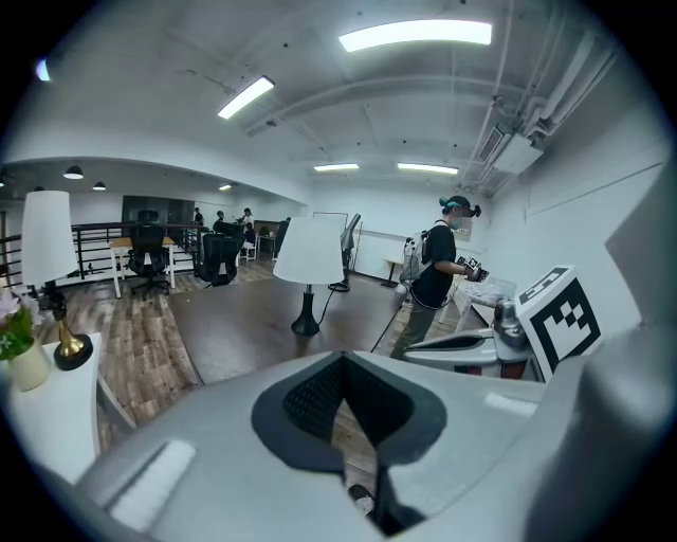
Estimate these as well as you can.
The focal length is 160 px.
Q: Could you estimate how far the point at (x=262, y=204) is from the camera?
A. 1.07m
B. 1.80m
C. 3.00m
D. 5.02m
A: D
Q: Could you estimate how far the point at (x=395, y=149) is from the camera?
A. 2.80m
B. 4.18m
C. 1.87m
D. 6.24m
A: A
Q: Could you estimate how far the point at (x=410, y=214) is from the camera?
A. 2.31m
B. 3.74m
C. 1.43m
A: B
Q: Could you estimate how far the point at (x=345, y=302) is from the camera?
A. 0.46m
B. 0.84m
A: B
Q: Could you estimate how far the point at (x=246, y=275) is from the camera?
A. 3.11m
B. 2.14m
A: A
